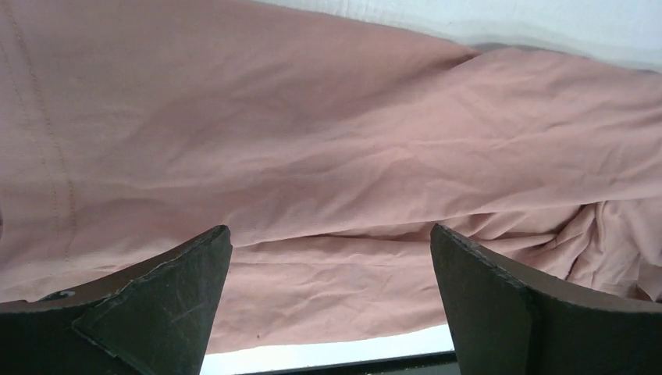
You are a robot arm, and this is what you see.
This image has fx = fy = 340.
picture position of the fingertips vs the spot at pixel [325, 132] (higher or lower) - lower
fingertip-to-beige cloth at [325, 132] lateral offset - left by 0.3 cm
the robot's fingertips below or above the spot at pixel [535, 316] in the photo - above
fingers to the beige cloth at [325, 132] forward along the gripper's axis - 6.3 cm
